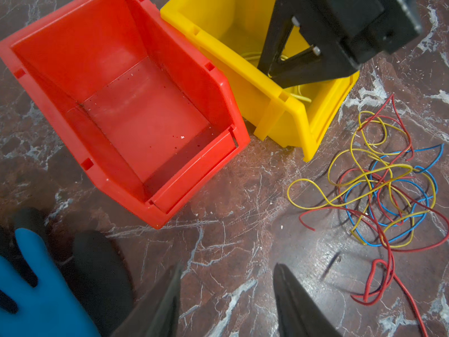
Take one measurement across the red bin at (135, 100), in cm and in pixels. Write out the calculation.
True span ≈ 11.9 cm
Edges: (66, 145), (196, 48)
Apparent span = sqrt((196 - 66)^2 + (145 - 48)^2) = 162 px
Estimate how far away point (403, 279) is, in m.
0.197
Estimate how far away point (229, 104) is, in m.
0.162
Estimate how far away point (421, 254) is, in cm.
20.4
